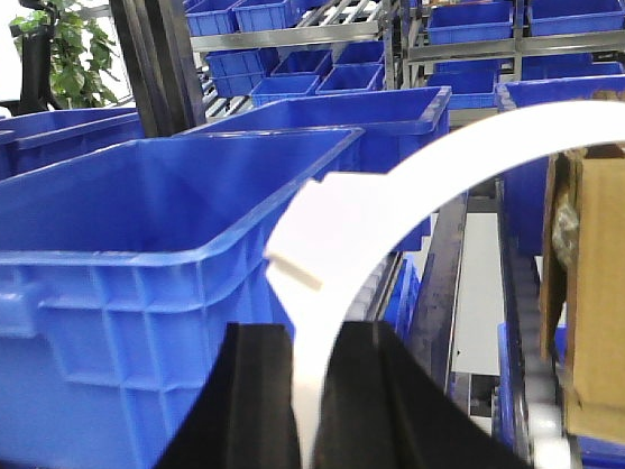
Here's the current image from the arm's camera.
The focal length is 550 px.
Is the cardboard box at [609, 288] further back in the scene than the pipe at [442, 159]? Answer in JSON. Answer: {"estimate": true}
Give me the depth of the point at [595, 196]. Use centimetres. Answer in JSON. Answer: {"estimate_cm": 30.1}
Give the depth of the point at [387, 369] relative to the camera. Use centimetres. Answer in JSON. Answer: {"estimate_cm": 9.6}
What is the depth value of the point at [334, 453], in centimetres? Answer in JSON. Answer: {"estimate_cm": 7.9}
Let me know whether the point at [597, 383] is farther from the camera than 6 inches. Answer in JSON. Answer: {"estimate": true}
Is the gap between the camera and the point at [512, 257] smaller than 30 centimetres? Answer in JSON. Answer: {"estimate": false}
